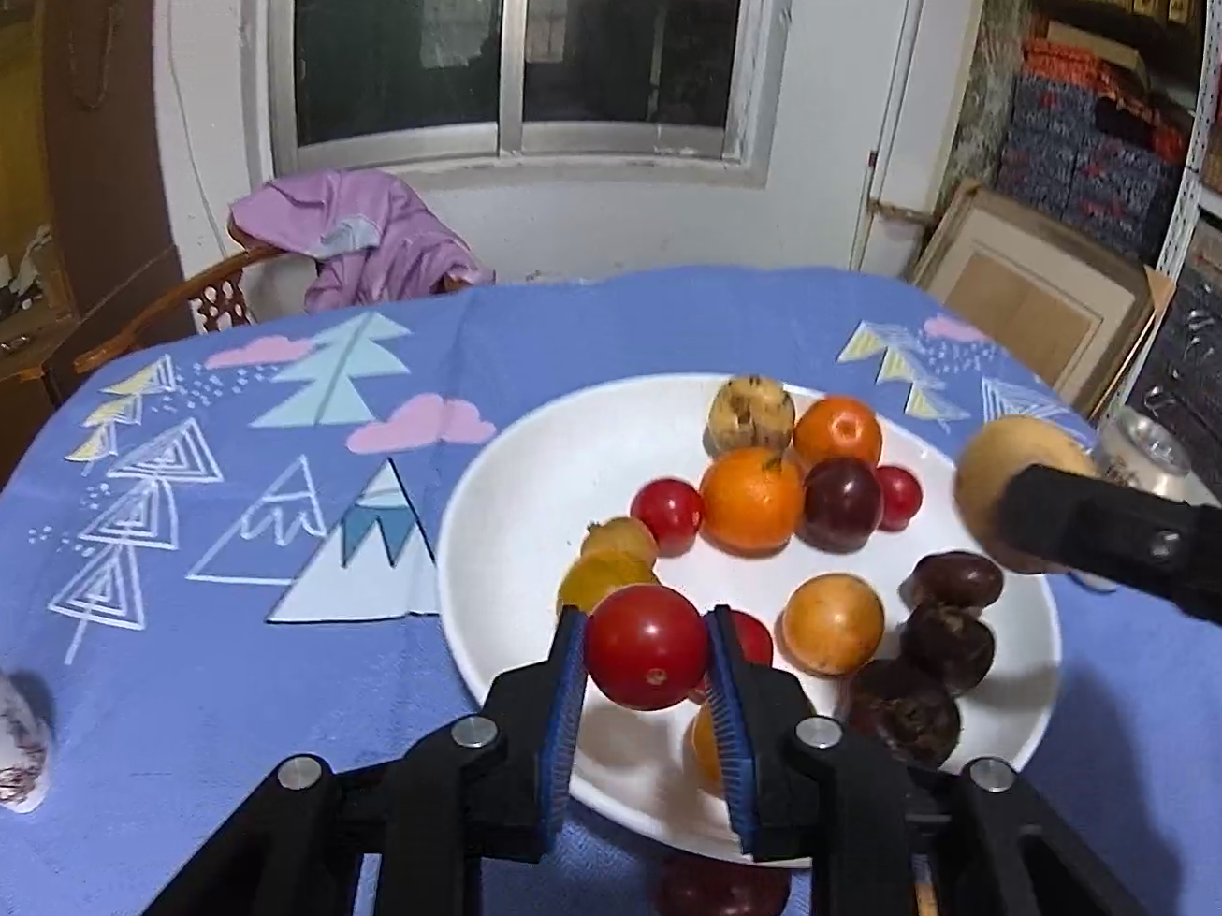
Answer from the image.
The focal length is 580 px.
**Question:** Camera's view: is rightward or leftward the way to push the small red tomato @ (898, 485) so it ends up touching the cherry tomato @ (644, 636)?
**Answer:** leftward

**Question:** Viewing this image upside down (turned, not mirrored), which side of the cherry tomato @ (644, 636) is the small red tomato @ (898, 485) on, left or right?
**Answer:** left

